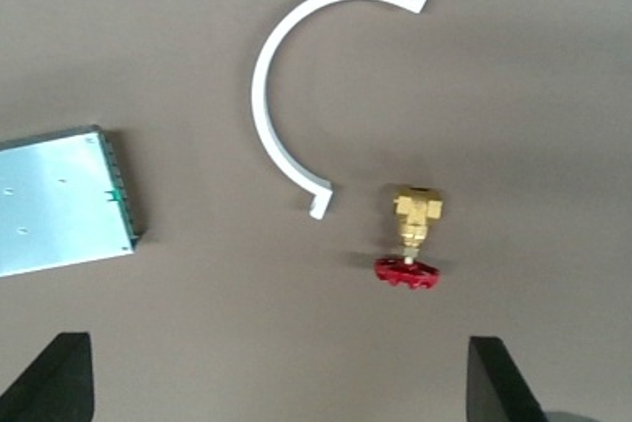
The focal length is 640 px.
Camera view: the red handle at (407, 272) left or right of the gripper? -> I'd say right.
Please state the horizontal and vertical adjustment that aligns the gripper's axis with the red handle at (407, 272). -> Go 7.7 cm right and 7.5 cm down.
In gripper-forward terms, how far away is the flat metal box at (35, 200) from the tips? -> I'd say 30.9 cm.
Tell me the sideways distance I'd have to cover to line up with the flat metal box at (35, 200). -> About 20.2 cm left, I think.
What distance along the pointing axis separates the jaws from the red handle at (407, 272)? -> The red handle at (407, 272) is 31.8 cm ahead.
